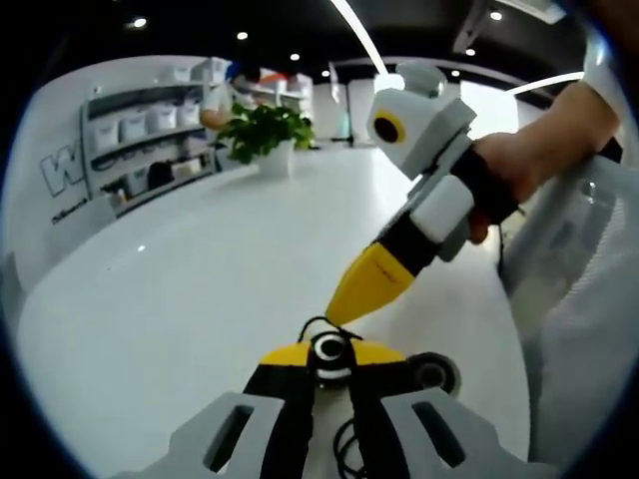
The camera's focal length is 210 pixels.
Question: The surface at (204, 203) and the surface at (352, 152): which is further from the camera?
1. the surface at (352, 152)
2. the surface at (204, 203)
Answer: 1. the surface at (352, 152)

Question: For my depth test, please say which of the surface at (349, 293) and the surface at (192, 99) is the farther object.
1. the surface at (349, 293)
2. the surface at (192, 99)
Answer: 2. the surface at (192, 99)

Question: Calculate the distance from the surface at (254, 327) to the surface at (204, 203).
1. 29 cm
2. 50 cm
3. 17 cm
4. 87 cm
Answer: 2. 50 cm

Question: The surface at (337, 170) — depth?
1. 52 cm
2. 35 cm
3. 24 cm
4. 76 cm
Answer: 4. 76 cm

Question: What distance is the surface at (325, 125) from the camera at?
1. 216 cm
2. 459 cm
3. 976 cm
Answer: 2. 459 cm

